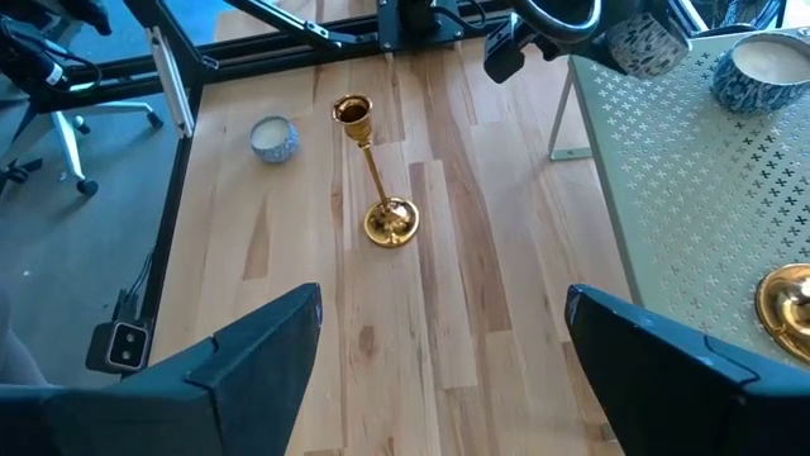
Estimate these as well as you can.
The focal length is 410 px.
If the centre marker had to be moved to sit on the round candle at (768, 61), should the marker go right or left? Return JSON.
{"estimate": "right"}
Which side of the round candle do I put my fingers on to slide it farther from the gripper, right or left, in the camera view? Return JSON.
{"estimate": "left"}
